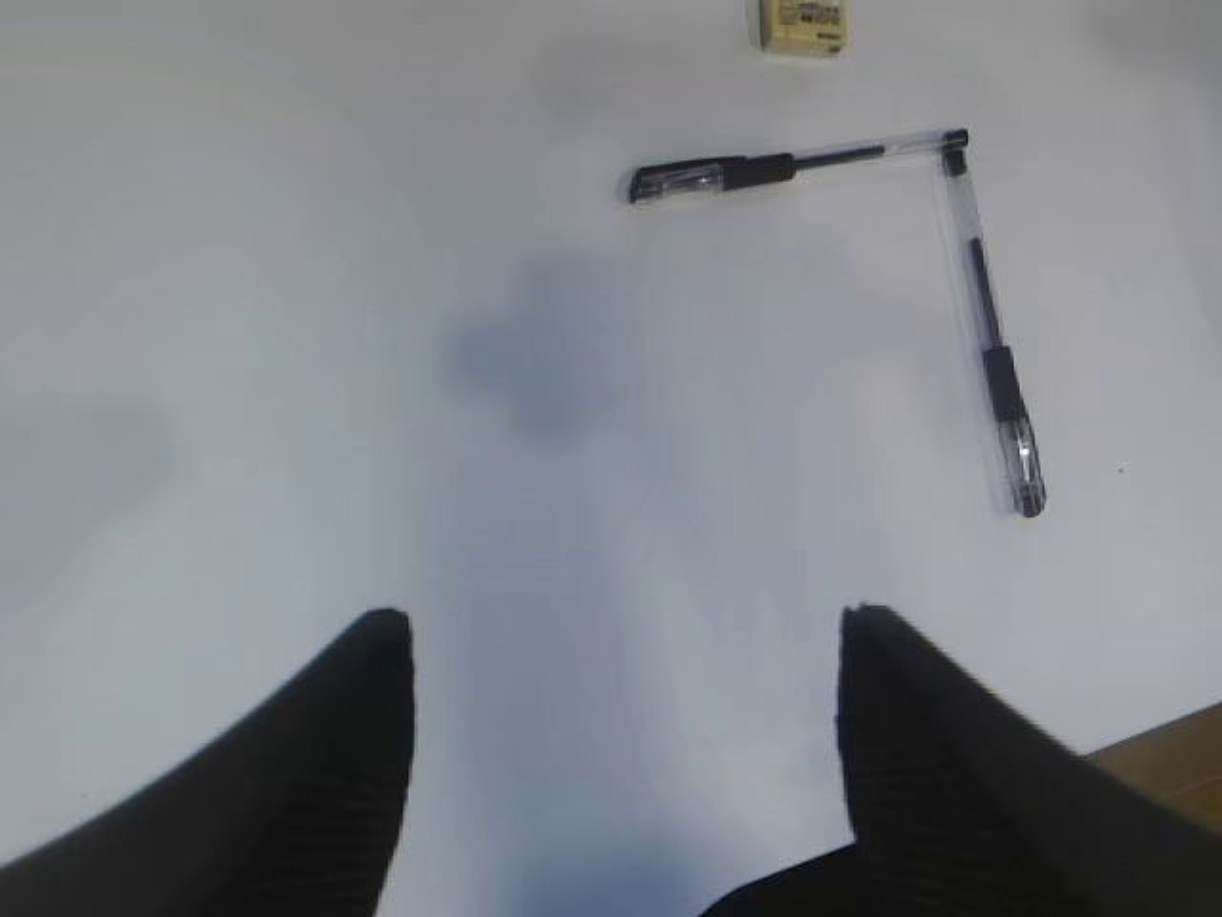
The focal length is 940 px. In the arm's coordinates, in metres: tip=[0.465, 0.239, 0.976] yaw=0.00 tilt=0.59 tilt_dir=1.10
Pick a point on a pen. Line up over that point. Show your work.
Pen: pixel (722, 172)
Where the gripper would land: (444, 609)
Error right in the image ≈ 0.098 m
Error up in the image ≈ 0.161 m
Image right, in the arm's axes = (cos(yaw), sin(yaw)) = (cos(0.00), sin(0.00)) = (1.000, 0.000)
Image up, in the arm's axes = (-sin(yaw), cos(yaw)) = (0.000, 1.000)
Move = error right × image right + error up × image up = 0.098 × (1.000, 0.000) + 0.161 × (0.000, 1.000) = (0.098, 0.161) m
Goal = tip + move = (0.465, 0.239) + (0.098, 0.161) = (0.563, 0.400) m
Length of the move = √(0.098² + 0.161²) = 0.188 m
Lined up before the move (within 0.02 m)? 0.188 ≥ 0.02, so no
